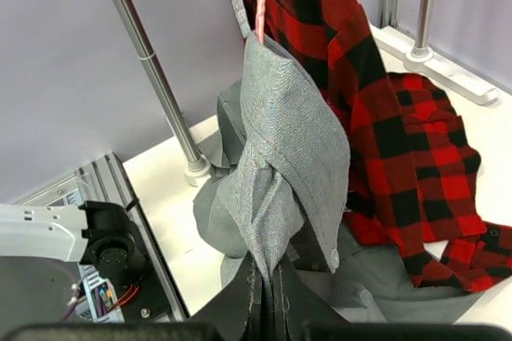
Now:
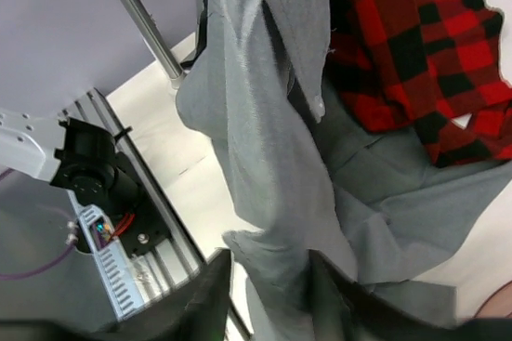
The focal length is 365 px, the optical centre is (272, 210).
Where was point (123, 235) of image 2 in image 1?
[125, 306]
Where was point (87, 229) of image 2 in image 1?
[90, 293]
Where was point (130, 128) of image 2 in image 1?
[141, 198]
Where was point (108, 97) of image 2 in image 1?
[125, 163]
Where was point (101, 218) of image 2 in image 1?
[105, 284]
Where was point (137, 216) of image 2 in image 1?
[141, 288]
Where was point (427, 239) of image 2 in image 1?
out of view
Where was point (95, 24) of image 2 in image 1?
[125, 100]
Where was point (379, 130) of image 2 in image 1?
[368, 244]
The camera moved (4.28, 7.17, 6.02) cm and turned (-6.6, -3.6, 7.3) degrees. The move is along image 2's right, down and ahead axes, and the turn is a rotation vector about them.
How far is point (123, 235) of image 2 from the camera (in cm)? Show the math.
Match in image 1: (125, 306)
Lens distortion: small
Without the rotation = (125, 306) rotated by (6.6, 3.6, -7.3) degrees = (164, 276)
Shift in x = 164 - 123 = 41 px
Pixels from centre = 164 - 272 = -108 px
Depth = (focal length × move right - pixels from centre × move ahead) / shift = (365 × 4.28 - (-108) × 6.02) / 41 = (1562.2 - (-650.16)) / 41 = 2212.36 / 41 = 54.0 cm
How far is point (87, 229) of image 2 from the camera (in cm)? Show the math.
Match in image 1: (90, 293)
Lens distortion: small
Without the rotation = (90, 293) rotated by (6.6, 3.6, -7.3) degrees = (130, 268)
Shift in x = 130 - 87 = 43 px
Pixels from centre = 130 - 272 = -142 px
Depth = (focal length × move right - pixels from centre × move ahead) / shift = (365 × 4.28 - (-142) × 6.02) / 43 = (1562.2 - (-854.84)) / 43 = 2417.04 / 43 = 56.2 cm
